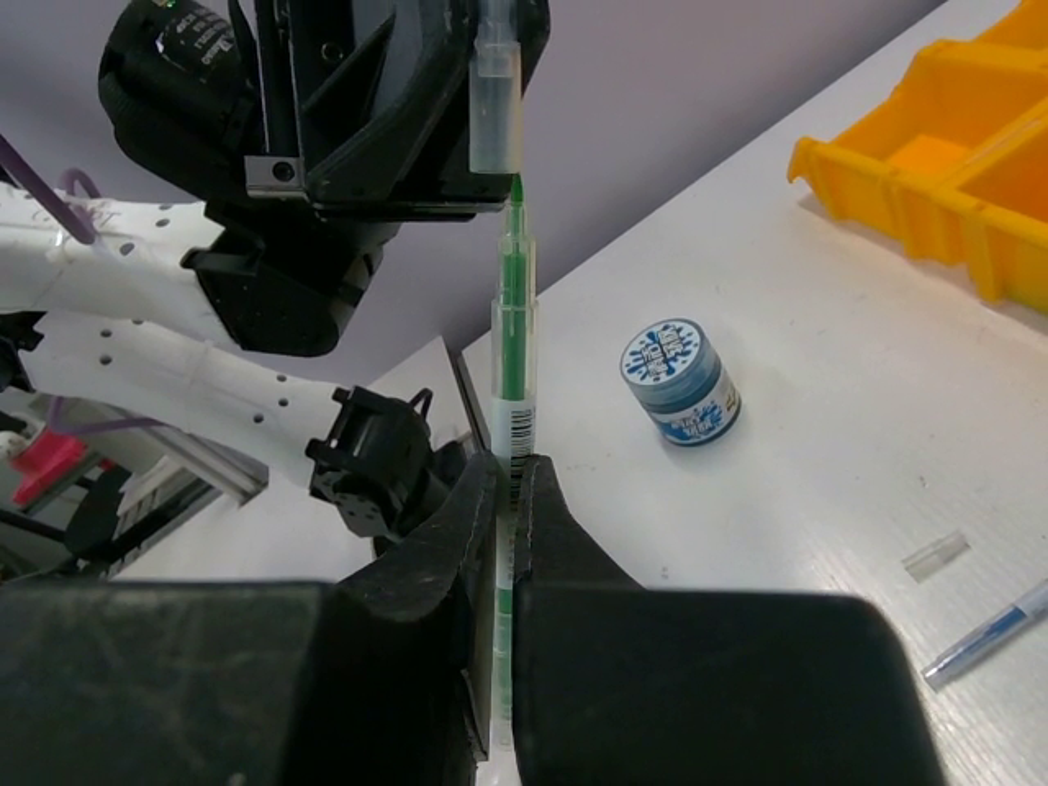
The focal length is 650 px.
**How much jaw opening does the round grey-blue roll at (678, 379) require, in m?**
around 0.062 meters

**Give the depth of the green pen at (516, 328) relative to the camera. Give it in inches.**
around 5.2 inches

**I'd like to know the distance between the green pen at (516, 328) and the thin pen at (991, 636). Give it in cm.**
around 30.3 centimeters

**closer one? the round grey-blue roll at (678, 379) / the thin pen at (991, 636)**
the thin pen

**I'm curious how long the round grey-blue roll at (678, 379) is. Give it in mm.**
around 93 millimeters

